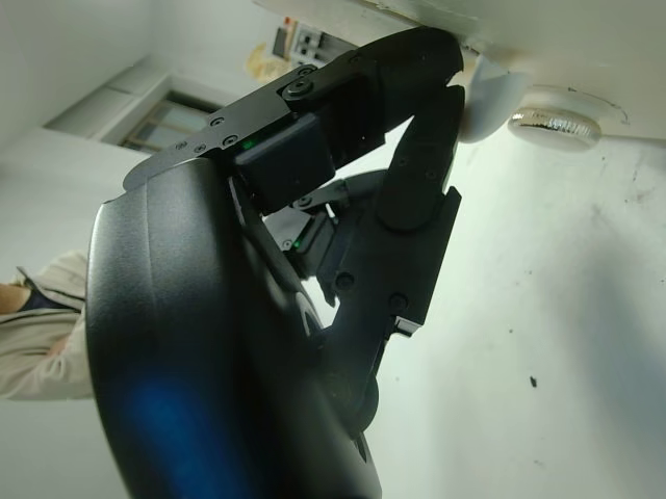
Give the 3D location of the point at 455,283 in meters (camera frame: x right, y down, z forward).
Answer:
(0.073, 0.024, 0.172)

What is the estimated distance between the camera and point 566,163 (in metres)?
0.126

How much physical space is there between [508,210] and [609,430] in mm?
92

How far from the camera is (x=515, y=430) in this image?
0.135m

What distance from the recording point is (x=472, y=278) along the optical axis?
162 mm

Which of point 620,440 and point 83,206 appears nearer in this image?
point 620,440

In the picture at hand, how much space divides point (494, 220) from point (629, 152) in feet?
0.184

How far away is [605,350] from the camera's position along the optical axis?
109 mm

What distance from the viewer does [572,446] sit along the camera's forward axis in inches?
4.50

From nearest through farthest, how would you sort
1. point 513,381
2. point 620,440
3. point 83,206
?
point 620,440 → point 513,381 → point 83,206

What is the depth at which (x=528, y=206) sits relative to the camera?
139 mm

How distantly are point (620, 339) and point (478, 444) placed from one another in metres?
0.085

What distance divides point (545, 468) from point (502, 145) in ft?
0.470

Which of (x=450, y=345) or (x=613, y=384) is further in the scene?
(x=450, y=345)

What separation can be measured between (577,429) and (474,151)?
0.133 meters

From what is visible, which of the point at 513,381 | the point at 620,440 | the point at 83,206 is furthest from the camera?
the point at 83,206

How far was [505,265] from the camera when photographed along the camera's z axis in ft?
0.479

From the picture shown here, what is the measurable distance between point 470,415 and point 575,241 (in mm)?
98

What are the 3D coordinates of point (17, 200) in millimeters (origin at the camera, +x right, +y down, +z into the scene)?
(-2623, -346, 2582)

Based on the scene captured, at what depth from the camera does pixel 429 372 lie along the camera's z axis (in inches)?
7.24

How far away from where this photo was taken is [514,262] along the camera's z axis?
14.2 cm

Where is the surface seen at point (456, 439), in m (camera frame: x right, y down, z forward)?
(0.070, 0.105, 0.163)

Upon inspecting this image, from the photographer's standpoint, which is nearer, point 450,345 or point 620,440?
point 620,440
